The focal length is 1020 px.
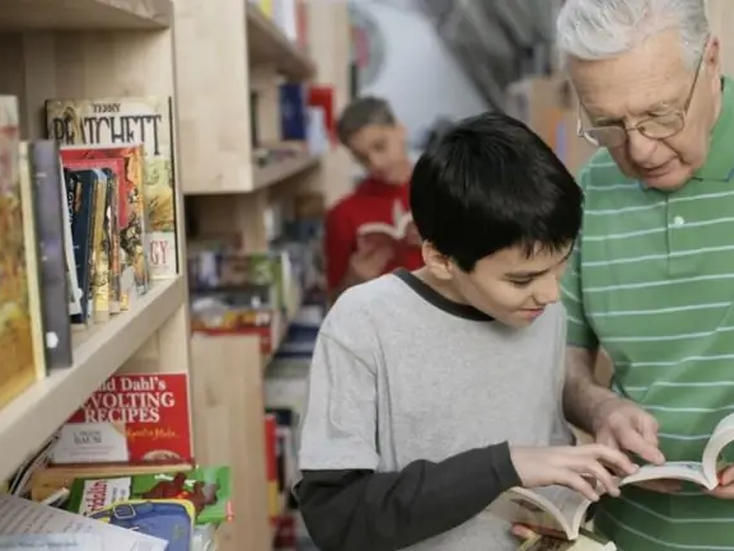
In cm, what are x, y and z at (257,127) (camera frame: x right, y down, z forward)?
(-37, -50, 350)

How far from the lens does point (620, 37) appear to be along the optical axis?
129 cm

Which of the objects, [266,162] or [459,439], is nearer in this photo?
[459,439]

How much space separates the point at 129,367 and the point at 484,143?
56 cm

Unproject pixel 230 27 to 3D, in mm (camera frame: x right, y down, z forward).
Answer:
(-275, -502, 2078)

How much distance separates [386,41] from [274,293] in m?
5.28

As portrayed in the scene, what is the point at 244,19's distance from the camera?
210 cm

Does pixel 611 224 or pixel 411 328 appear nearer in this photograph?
pixel 411 328

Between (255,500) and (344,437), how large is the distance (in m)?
1.18

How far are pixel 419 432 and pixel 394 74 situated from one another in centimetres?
670

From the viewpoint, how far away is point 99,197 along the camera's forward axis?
1092 mm

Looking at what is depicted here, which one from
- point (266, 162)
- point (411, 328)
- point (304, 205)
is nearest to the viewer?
point (411, 328)

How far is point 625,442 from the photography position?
129 centimetres

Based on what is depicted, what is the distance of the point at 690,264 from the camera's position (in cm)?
137

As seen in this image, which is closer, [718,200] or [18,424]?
[18,424]

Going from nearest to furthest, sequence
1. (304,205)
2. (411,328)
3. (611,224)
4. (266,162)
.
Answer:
(411,328) < (611,224) < (266,162) < (304,205)

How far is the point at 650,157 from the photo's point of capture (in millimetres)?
1338

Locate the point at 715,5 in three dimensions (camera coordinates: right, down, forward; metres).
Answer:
(0.90, -0.70, 2.63)

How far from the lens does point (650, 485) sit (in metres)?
1.37

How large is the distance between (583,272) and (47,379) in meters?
0.87

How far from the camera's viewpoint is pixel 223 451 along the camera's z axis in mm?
2214

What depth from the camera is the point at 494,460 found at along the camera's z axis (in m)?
1.13

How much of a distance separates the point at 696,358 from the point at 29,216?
91 cm
